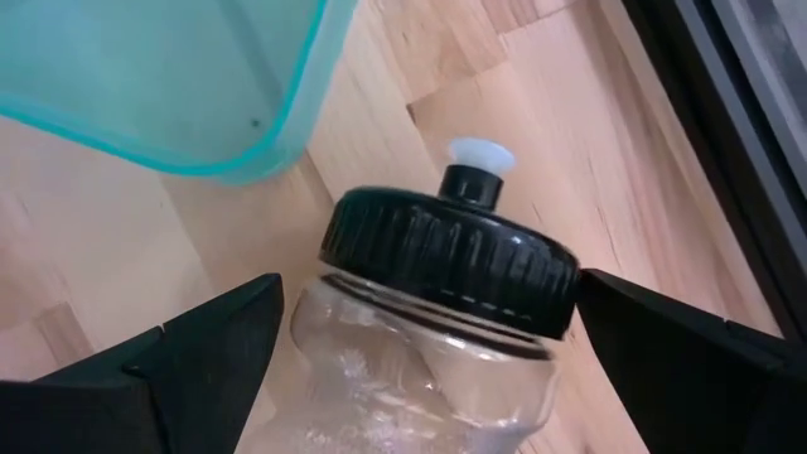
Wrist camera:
my fingertips and the bottle, less than 4 centimetres apart?
(a) Yes
(b) No
Answer: a
my fingertips and the black lid, less than 3.7 centimetres apart?
(a) No
(b) Yes
Answer: b
